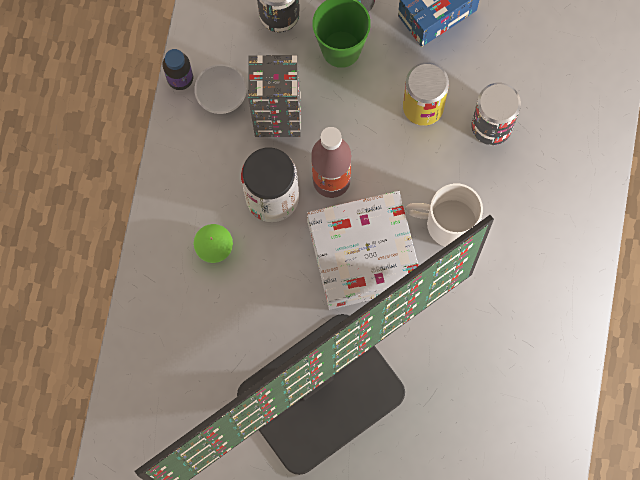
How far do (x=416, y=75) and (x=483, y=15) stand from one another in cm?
22.3

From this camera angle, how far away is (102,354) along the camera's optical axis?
2433 millimetres

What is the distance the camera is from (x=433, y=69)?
240.6 cm

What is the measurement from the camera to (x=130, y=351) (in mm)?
2434

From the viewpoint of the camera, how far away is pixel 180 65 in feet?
8.025

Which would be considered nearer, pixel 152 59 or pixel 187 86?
pixel 187 86

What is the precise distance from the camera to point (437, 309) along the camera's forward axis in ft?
8.017

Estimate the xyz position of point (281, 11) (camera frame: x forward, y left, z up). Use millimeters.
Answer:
(2460, 60, 357)

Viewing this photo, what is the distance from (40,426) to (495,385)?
3.928 feet

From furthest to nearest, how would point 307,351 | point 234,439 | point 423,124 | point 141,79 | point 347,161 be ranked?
point 141,79
point 423,124
point 347,161
point 234,439
point 307,351

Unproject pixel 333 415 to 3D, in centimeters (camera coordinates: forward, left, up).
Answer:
(239.7, -2.1, -26.8)

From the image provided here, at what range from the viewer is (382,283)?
93.87 inches

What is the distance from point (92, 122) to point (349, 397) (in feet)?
4.044

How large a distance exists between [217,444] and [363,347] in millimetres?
259

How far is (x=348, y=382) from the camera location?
240.9cm

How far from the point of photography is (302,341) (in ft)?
7.953

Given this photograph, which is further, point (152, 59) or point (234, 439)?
point (152, 59)
